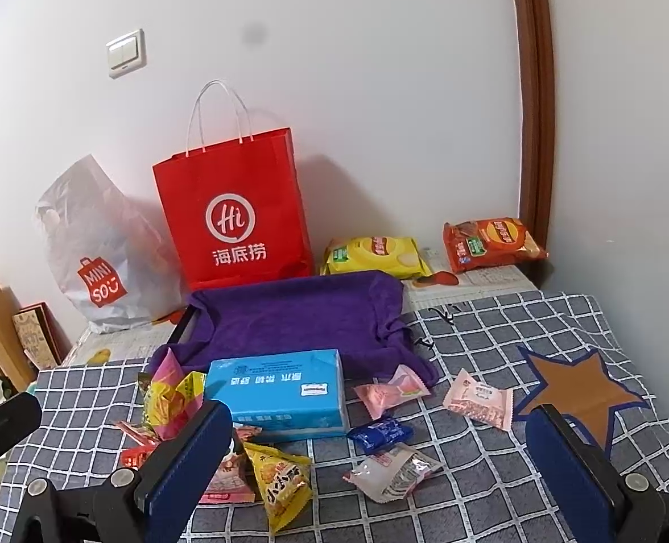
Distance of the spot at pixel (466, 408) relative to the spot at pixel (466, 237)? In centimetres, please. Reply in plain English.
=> They're about 38.6 cm apart.
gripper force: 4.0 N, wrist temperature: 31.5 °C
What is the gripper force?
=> The gripper force is 4.0 N.
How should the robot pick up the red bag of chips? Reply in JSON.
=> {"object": "red bag of chips", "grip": "gentle pinch on the edge", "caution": "avoid crushing the contents"}
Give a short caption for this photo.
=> Snacks and bags on a checkered cloth
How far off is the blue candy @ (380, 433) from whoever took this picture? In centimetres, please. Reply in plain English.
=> It's 30.0 cm away.
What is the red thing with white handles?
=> It is a red shopping bag.
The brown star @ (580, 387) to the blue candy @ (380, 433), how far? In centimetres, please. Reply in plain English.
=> Somewhere around 24.6 cm.
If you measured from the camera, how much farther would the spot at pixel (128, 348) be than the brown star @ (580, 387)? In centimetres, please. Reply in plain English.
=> My estimate is 21.5 cm.
